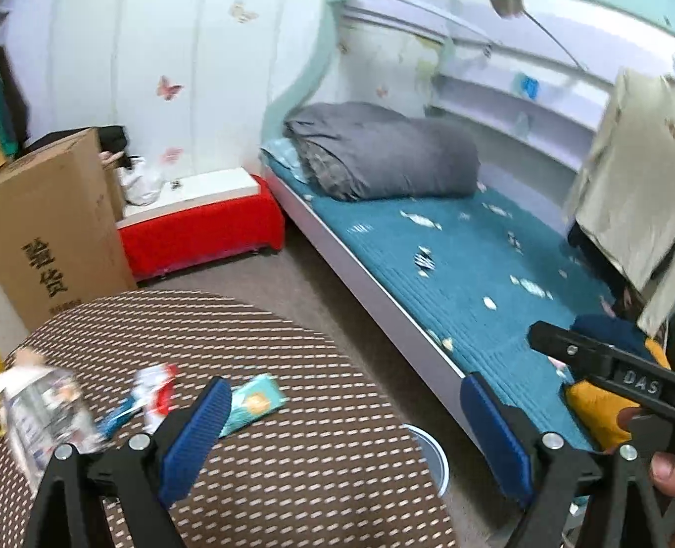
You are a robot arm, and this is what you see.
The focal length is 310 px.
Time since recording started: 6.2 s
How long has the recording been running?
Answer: 6.2 seconds
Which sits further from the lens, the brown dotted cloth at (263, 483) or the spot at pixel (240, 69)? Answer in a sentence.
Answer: The more distant is the spot at pixel (240, 69).
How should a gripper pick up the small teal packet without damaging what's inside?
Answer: Close gently on its edges and lift slowly, since the contents could be crushed by a hard squeeze.
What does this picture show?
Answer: It shows a bedroom seen from behind a gripper's two jaws, with a table in front and a bed on the right.
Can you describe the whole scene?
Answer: A round table with a patterned brown cover holds a few small packets in the foreground, with black and blue gripper jaws reaching over it. Behind it is a bed with a blue-green sheet and a bundled grey duvet. A cardboard box and a low red-covered piece stand near a pale wall decorated with butterflies.
